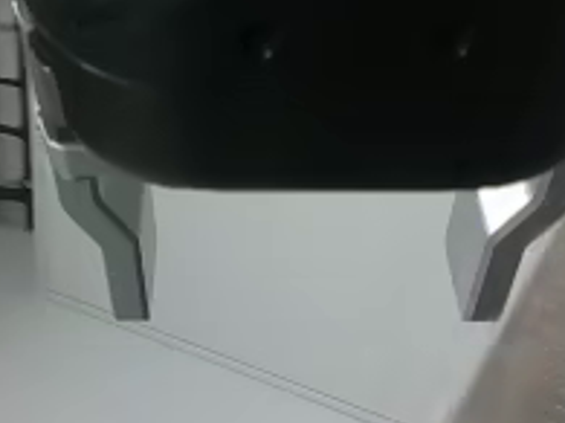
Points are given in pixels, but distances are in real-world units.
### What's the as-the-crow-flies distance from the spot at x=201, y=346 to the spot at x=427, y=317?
462 mm.

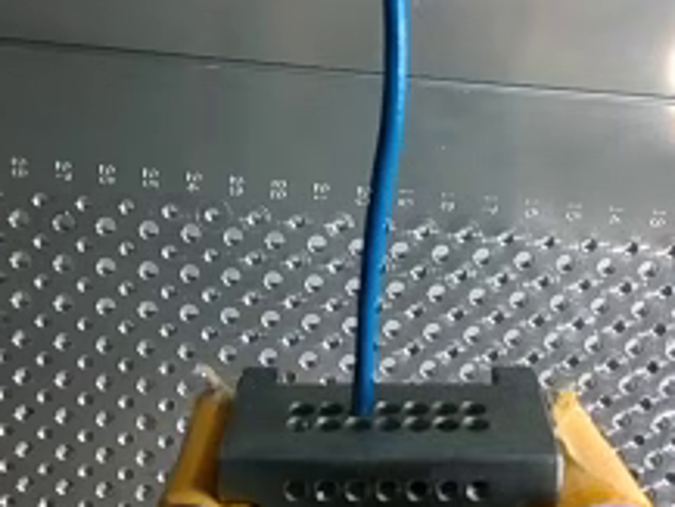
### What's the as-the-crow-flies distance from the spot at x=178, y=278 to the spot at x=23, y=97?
107 mm.

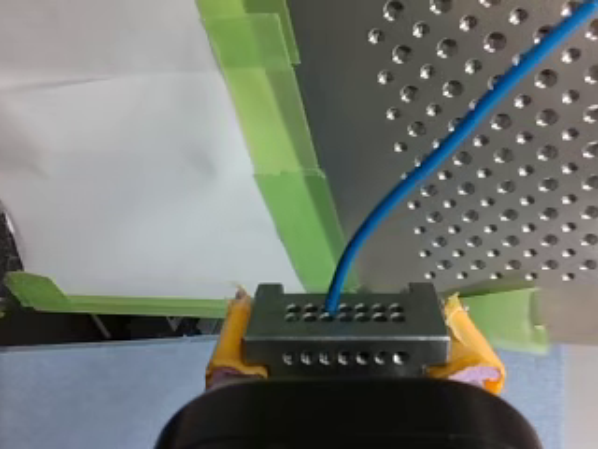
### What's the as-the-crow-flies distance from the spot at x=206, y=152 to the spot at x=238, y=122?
35 mm.

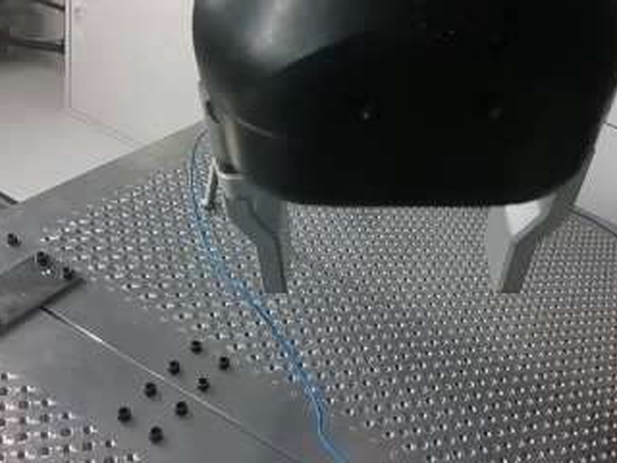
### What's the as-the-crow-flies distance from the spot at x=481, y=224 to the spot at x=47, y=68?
2027 mm.

